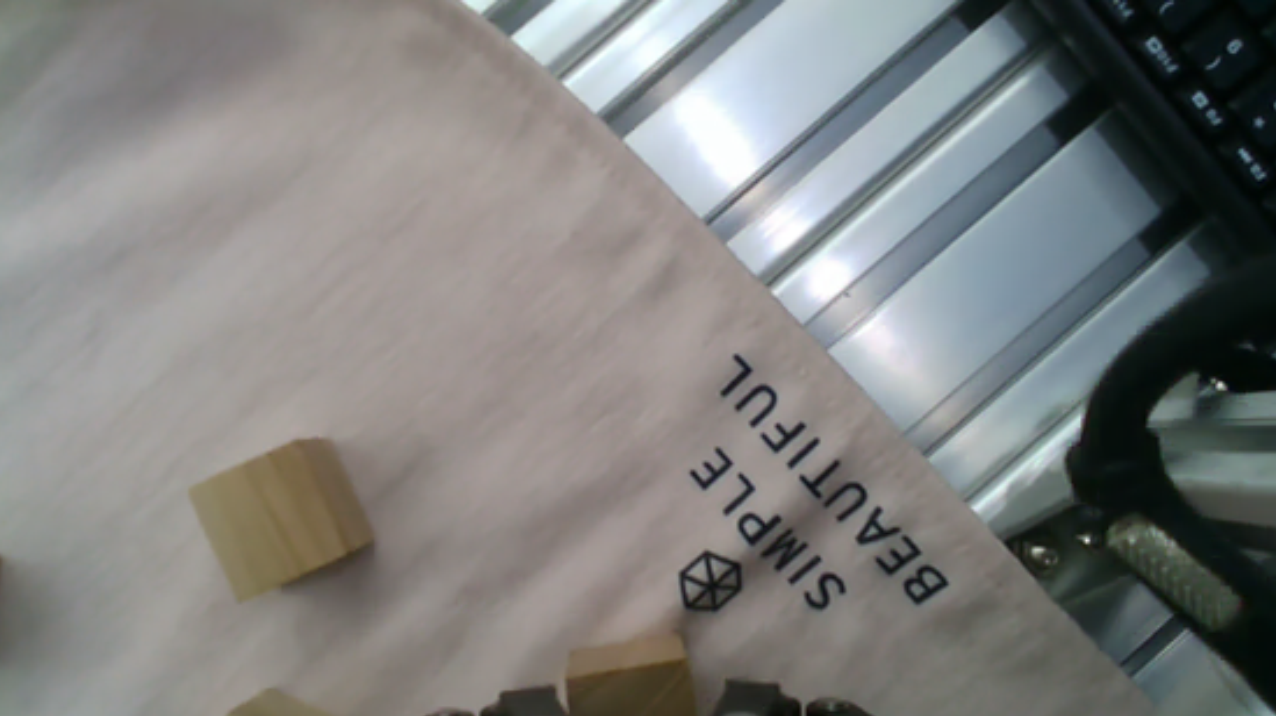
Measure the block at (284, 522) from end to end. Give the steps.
Real size ~ 2.9 cm
Opposite edges: (256, 459), (307, 572)
Size in pixels = sqrt((307 - 256)**2 + (572 - 459)**2) = 124 px
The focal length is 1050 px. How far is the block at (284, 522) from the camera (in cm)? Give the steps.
Depth = focal length * real size / size in pixels = 1050 * 2.9 / 124 = 24.6 cm
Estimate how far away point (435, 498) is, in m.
0.279
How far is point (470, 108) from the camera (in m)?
0.276
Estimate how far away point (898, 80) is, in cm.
28.8
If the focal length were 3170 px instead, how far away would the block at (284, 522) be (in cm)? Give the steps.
Depth = focal length * real size / size in pixels = 3170 * 2.9 / 124 = 74.1 cm
